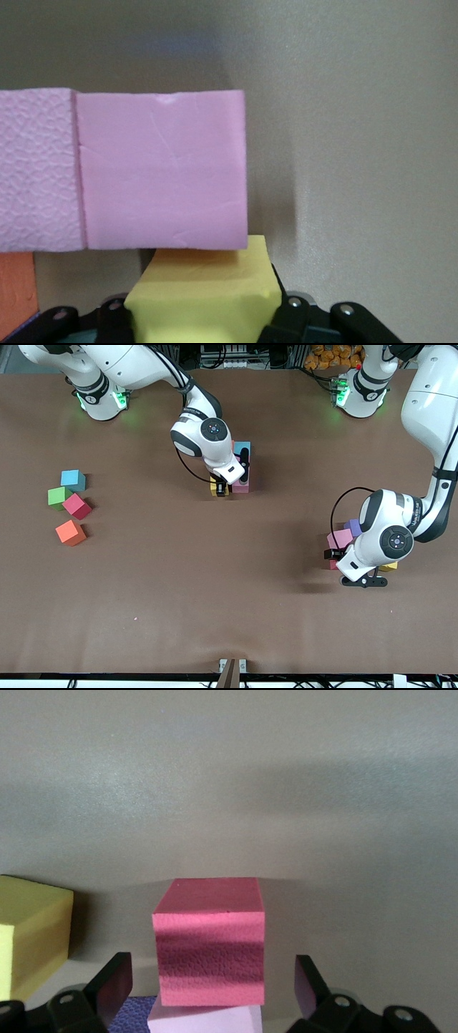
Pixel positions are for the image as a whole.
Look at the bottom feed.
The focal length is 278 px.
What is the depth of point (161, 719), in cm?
17.7
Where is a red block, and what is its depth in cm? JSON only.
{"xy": [209, 940], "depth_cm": 15.3}
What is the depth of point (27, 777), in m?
0.189
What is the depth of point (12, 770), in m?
0.188
